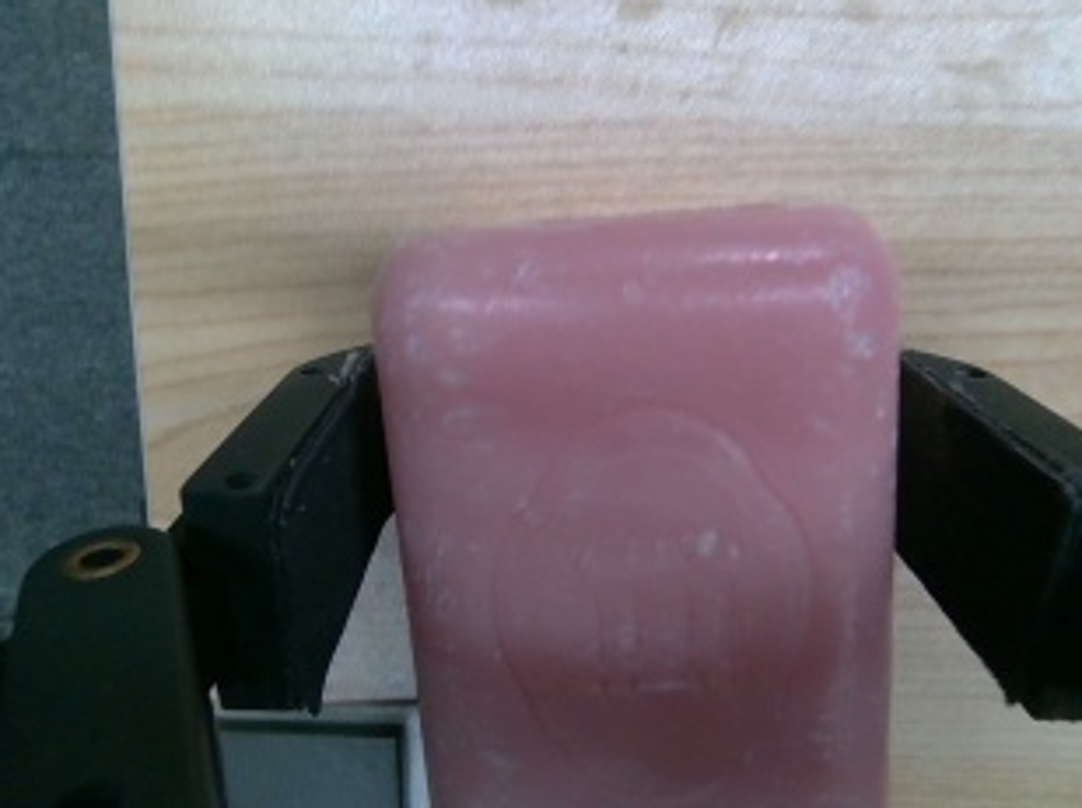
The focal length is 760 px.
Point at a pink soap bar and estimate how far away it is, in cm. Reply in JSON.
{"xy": [639, 365], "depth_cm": 6.6}
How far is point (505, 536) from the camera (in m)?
0.07
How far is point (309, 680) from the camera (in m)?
0.07
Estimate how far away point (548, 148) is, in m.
0.10
